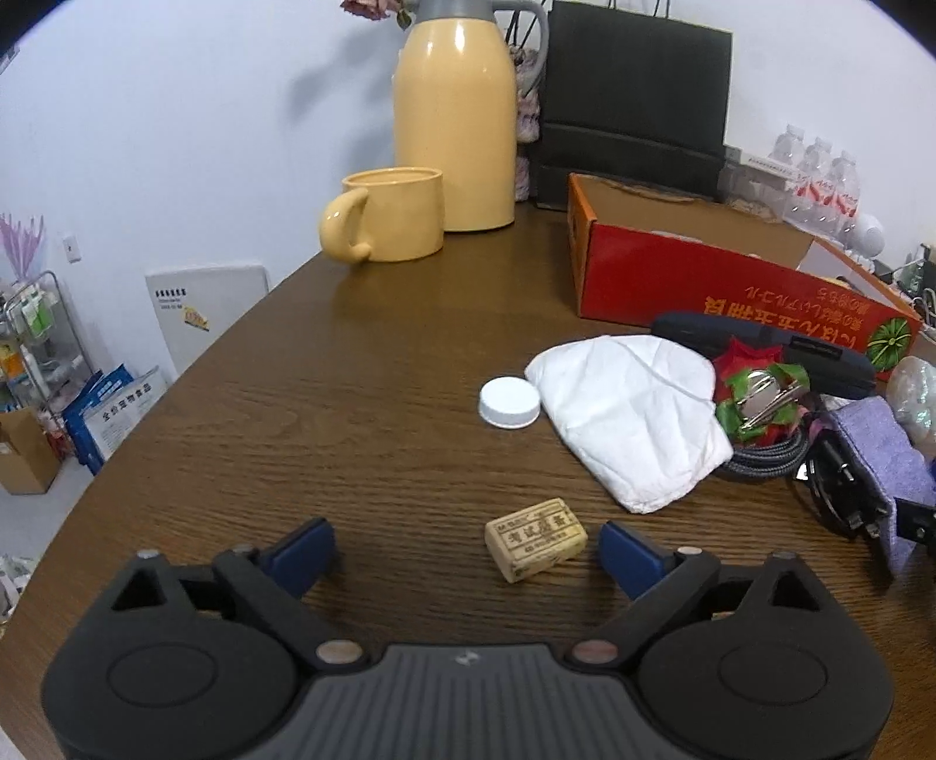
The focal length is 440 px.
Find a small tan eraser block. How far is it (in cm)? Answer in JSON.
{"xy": [536, 538], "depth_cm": 14.8}
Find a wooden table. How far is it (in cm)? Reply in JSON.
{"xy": [328, 375], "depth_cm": 24.5}
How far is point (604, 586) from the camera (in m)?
0.146
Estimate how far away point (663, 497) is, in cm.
16.4
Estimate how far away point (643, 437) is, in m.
0.179
